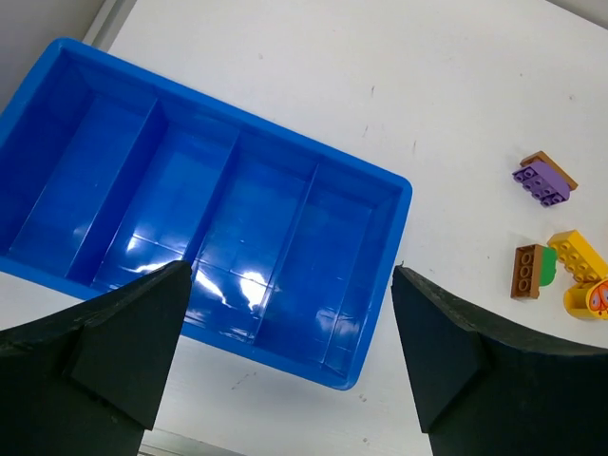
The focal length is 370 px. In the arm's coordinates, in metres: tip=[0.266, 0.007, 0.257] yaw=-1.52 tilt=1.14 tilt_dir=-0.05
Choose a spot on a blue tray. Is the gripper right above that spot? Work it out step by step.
Blue tray: at (131, 173)
Spot straight below the gripper: (249, 304)
Gap right in the image ≈ -0.117 m
Gap up in the image ≈ 0.117 m
Image right, in the arm's axes = (cos(yaw), sin(yaw)) = (cos(-1.52), sin(-1.52)) = (0.051, -0.999)
Image up, in the arm's axes = (-sin(yaw), cos(yaw)) = (0.999, 0.051)
Move = gap right × image right + gap up × image up = -0.117 × (0.051, -0.999) + 0.117 × (0.999, 0.051) = (0.111, 0.123) m
Goal = tip + move = (0.266, 0.007) + (0.111, 0.123) = (0.377, 0.130) m
Distance to move = √(0.111² + 0.123²) = 0.166 m
Lined up (within 0.02 m)? 0.166 ≥ 0.02, so no
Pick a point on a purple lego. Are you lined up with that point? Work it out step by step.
Purple lego: at (539, 180)
Spot straight below the gripper: (249, 304)
Gap right in the image ≈ 0.341 m
Gap up in the image ≈ 0.151 m
Image right, in the arm's axes = (cos(yaw), sin(yaw)) = (cos(-1.52), sin(-1.52)) = (0.051, -0.999)
Image up, in the arm's axes = (-sin(yaw), cos(yaw)) = (0.999, 0.051)
Move = gap right × image right + gap up × image up = 0.341 × (0.051, -0.999) + 0.151 × (0.999, 0.051) = (0.168, -0.333) m
Goal = tip + move = (0.266, 0.007) + (0.168, -0.333) = (0.434, -0.326) m
Distance to move = √(0.168² + (-0.333)²) = 0.373 m
Lined up (within 0.02 m)? 0.373 ≥ 0.02, so no
